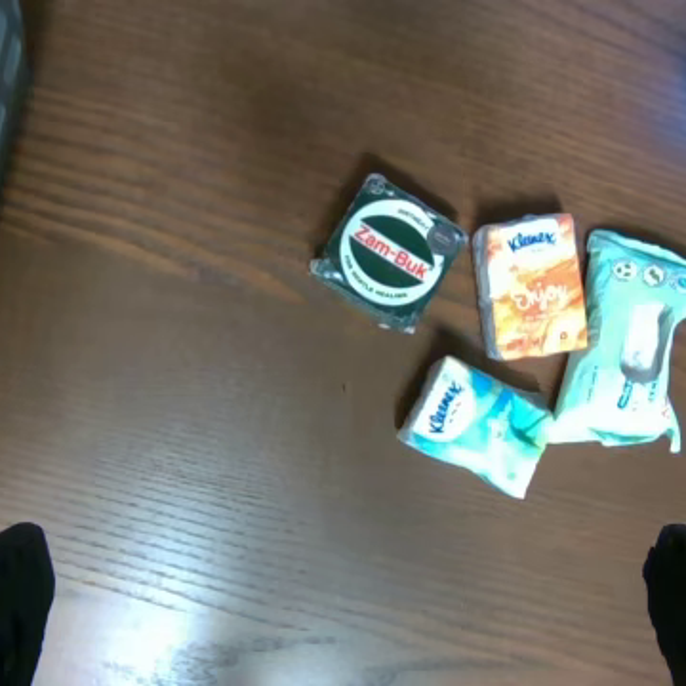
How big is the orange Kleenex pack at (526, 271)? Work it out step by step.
True size ≈ 7.3 cm
Opposite edges: (519, 220), (539, 355)
Size in the image = √((539 - 519)² + (355 - 220)²) = 136 px
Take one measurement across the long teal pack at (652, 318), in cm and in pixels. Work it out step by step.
True size ≈ 11.0 cm
Opposite edges: (626, 444), (667, 250)
Size in the image = √((667 - 626)² + (444 - 250)²) = 198 px
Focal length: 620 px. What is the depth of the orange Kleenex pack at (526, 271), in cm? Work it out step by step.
Distance = focal length · true size / size in the image = 620 · 7.3 / 136 = 33.3 cm
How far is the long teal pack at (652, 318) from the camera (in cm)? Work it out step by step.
Distance = focal length · true size / size in the image = 620 · 11.0 / 198 = 34.4 cm
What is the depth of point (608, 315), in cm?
33.7
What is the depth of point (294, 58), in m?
0.340
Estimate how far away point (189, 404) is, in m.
0.335
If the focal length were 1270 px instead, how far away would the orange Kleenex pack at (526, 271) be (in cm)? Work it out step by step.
Distance = focal length · true size / size in the image = 1270 · 7.3 / 136 = 68.2 cm
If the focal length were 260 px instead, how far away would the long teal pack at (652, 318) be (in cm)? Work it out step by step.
Distance = focal length · true size / size in the image = 260 · 11.0 / 198 = 14.4 cm
